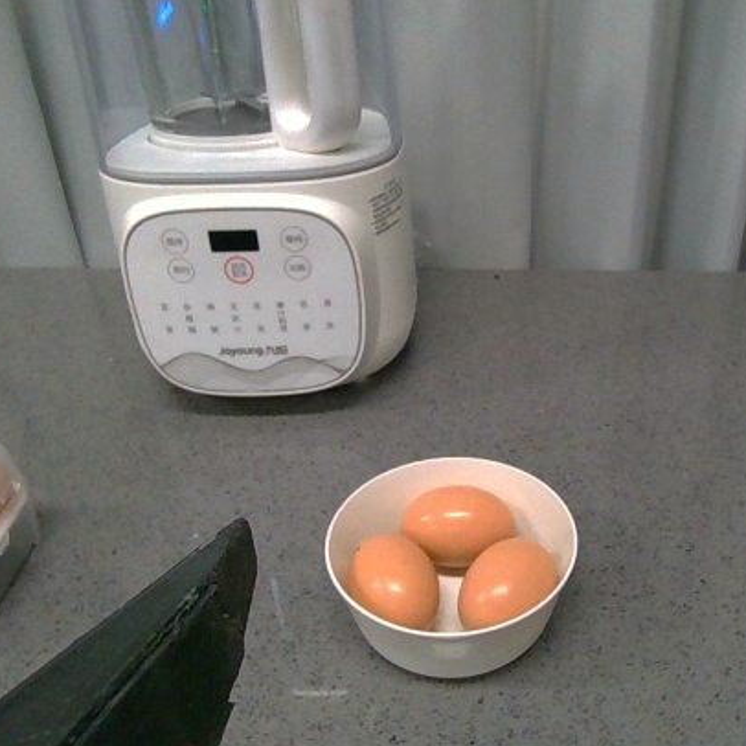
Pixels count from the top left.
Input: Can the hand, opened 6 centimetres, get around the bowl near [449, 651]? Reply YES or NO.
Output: NO.
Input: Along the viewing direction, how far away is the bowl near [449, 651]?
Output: Around 31.6 centimetres.
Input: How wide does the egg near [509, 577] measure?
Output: Just about 4.9 centimetres.
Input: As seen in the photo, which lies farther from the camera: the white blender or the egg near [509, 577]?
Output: the white blender
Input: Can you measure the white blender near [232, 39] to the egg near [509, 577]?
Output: Somewhere around 40.1 centimetres.
